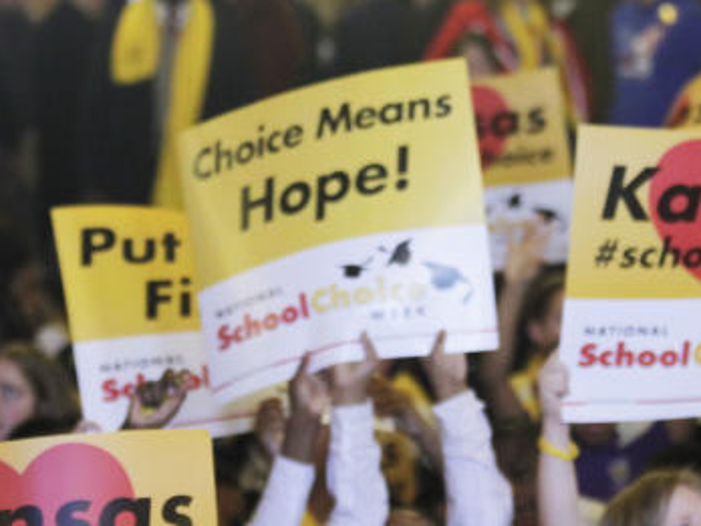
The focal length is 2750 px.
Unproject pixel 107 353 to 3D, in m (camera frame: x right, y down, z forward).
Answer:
(-0.67, 0.25, 7.57)

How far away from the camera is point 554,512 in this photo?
659 centimetres

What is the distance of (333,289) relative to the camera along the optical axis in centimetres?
664

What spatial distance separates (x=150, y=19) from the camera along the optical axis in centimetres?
1557

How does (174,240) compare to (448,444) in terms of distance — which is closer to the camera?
(448,444)

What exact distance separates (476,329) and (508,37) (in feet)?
26.2

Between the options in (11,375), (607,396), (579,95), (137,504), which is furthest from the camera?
(579,95)

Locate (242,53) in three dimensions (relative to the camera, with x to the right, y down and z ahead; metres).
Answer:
(-0.60, -1.17, 15.45)

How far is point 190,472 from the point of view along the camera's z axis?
5.81 meters

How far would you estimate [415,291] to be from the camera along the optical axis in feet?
21.7

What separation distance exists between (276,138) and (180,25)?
344 inches

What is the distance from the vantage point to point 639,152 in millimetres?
7155

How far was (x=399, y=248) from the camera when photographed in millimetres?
6657

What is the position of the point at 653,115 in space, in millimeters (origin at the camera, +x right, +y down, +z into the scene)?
(1543, -747, 14173)

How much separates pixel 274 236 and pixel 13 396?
193cm

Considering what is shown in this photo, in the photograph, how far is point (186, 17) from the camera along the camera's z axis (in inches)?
607

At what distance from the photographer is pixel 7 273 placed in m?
12.9

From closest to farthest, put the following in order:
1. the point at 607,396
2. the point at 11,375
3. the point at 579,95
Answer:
the point at 607,396
the point at 11,375
the point at 579,95

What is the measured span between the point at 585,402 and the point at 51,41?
10089 mm

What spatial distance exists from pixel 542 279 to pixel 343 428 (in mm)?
3076

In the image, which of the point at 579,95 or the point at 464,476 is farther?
the point at 579,95

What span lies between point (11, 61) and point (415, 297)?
1085cm

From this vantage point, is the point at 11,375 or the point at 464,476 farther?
the point at 11,375
